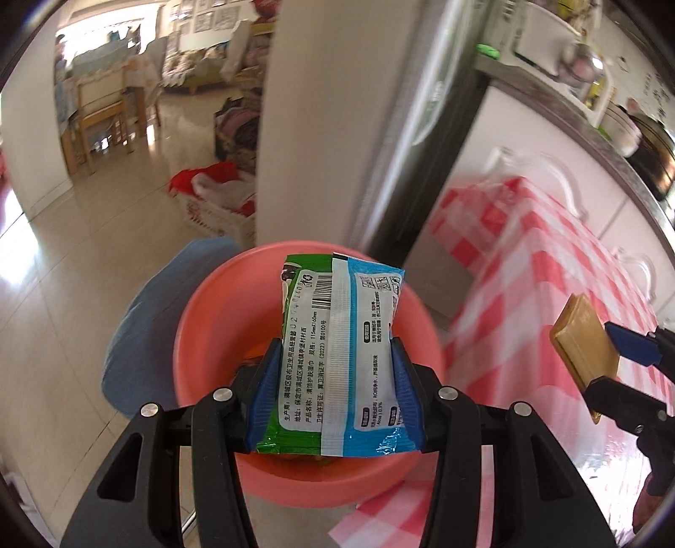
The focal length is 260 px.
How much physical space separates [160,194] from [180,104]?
6.991 feet

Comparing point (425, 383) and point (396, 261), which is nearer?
point (425, 383)

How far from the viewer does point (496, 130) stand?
390 mm

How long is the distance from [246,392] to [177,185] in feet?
3.198

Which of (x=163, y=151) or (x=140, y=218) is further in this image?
(x=163, y=151)

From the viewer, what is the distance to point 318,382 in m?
0.101

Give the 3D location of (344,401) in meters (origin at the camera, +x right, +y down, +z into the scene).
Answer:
(0.002, 0.050, 0.098)

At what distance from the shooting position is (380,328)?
0.117 meters

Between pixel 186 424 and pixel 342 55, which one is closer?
pixel 186 424

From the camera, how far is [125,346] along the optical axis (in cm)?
17.3

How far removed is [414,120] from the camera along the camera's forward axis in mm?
221

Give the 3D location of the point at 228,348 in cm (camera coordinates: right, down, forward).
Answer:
(-12.2, 7.7, 26.1)

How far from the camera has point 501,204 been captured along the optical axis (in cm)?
44.8

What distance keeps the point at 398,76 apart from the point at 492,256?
0.316 metres

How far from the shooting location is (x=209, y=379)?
0.670ft

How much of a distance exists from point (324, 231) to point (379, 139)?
0.166 metres

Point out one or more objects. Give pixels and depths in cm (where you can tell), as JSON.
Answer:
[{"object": "white cabinet", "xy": [527, 169], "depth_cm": 39.9}, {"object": "golden packet", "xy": [584, 342]}, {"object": "salmon-pink plastic bin", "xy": [203, 337], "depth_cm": 19.2}, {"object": "white wall pillar", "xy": [321, 127], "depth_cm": 29.0}]

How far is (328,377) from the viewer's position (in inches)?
4.02
